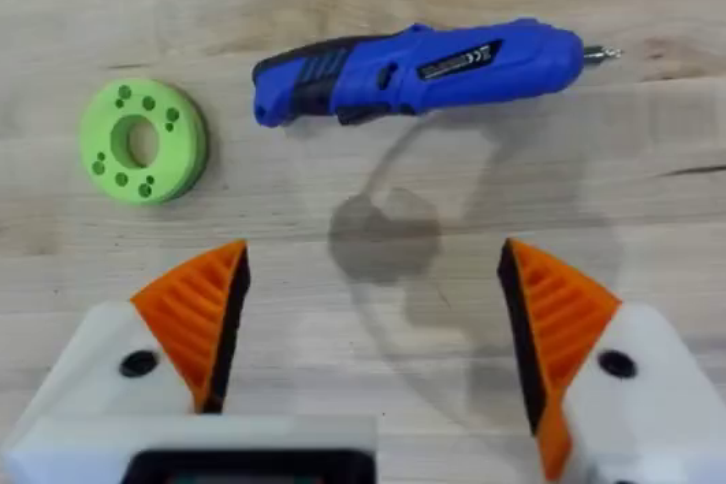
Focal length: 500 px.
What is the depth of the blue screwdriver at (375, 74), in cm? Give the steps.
Physical size ≈ 19.5 cm
Opposite edges: (255, 93), (583, 44)
Size in pixels = √((583 - 255)² + (93 - 44)²) = 332 px
Depth = focal length × physical size / size in pixels = 500 × 19.5 / 332 = 29.4 cm
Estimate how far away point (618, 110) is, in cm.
32.1
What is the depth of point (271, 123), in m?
0.330
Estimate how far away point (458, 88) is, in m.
0.290
